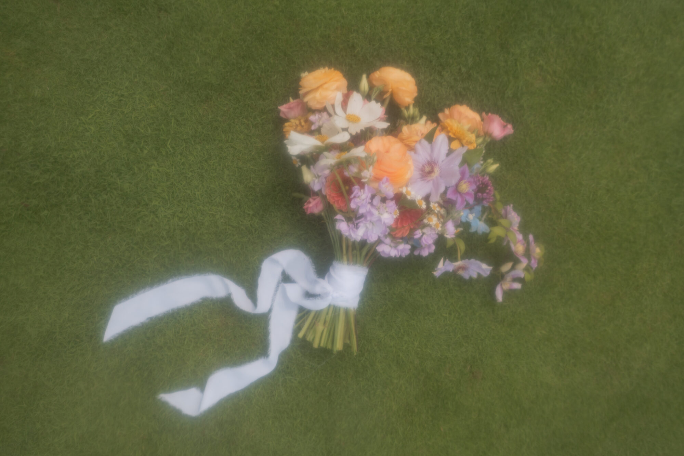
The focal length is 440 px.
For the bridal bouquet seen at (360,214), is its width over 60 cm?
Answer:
nope
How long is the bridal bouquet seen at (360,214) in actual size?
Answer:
52.3 cm end to end.
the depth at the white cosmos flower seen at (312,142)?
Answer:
I'd estimate 46.1 cm.
